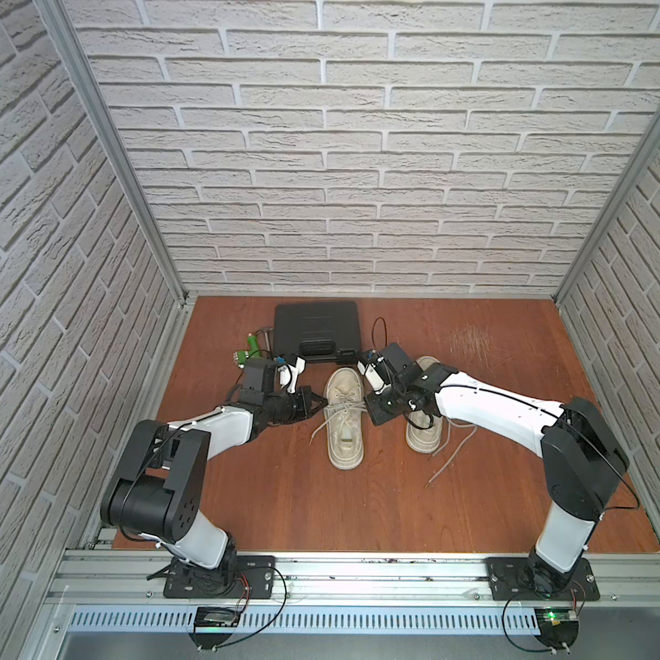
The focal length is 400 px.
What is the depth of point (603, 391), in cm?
107.1
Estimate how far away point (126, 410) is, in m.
0.991
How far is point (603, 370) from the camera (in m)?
1.070
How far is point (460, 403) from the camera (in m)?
0.596
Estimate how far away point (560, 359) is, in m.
1.088
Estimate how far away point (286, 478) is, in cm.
87.8
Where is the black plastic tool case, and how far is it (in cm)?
(324, 329), 110.1 cm
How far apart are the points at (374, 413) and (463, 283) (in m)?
0.630
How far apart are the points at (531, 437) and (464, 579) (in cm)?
42.8
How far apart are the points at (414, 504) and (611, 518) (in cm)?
41.2
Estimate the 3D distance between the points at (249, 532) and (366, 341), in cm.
55.3
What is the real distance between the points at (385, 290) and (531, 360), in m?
0.472
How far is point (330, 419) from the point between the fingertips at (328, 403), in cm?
3.8
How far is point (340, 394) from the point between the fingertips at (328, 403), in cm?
5.2
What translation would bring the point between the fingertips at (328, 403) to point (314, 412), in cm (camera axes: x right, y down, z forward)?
-2.5, 1.0, -5.8
